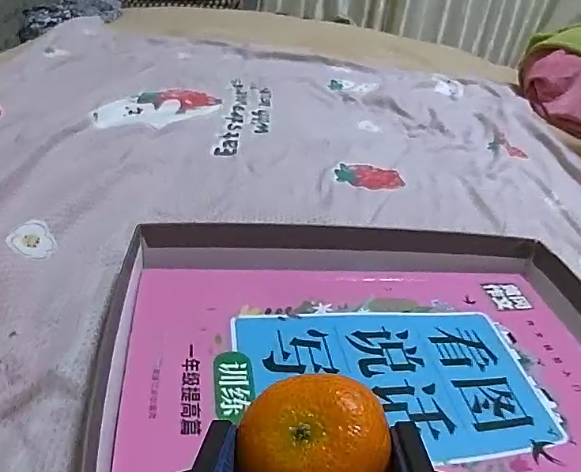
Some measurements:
- What distance separates the surface at (253, 32) from the camera, in millimetres? A rough figure will do. Spell it out.
- one thousand one hundred seventy-four millimetres
- How much depth separates the surface at (192, 443) from the surface at (493, 253), in millimetres? A rough figure will do. Spell it out.
- one hundred fifty-eight millimetres
- In this picture, how far from the camera is the surface at (141, 3), in millimetres? A rough figure will do. Spell it out.
- one thousand six hundred sixty-three millimetres
